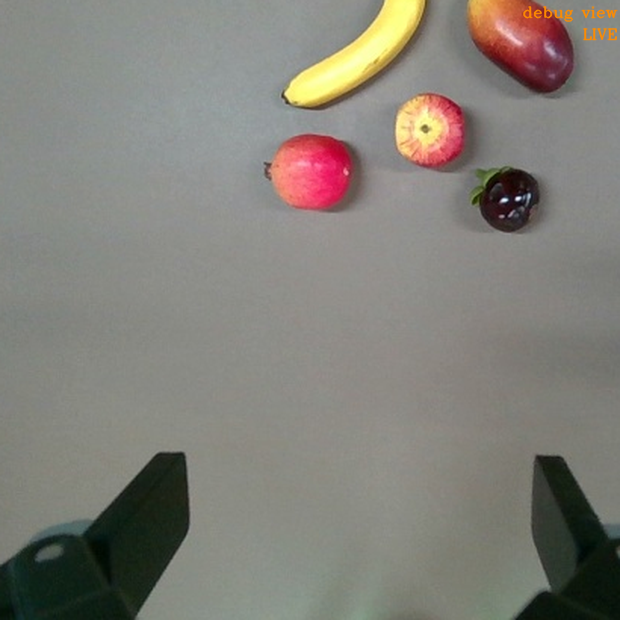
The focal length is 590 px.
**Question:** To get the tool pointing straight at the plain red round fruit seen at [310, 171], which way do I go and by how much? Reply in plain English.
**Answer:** The offset is 7.2 centimetres left and 11.5 centimetres up.

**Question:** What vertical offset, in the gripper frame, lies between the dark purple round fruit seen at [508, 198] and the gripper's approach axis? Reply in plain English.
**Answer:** It's 8.9 centimetres up.

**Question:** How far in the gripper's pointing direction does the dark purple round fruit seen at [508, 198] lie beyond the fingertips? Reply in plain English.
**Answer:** About 39.6 centimetres, forward only.

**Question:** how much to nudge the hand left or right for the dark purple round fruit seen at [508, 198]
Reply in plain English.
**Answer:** Something like 11.5 centimetres right.

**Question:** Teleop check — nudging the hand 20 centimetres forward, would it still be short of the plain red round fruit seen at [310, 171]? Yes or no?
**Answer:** yes

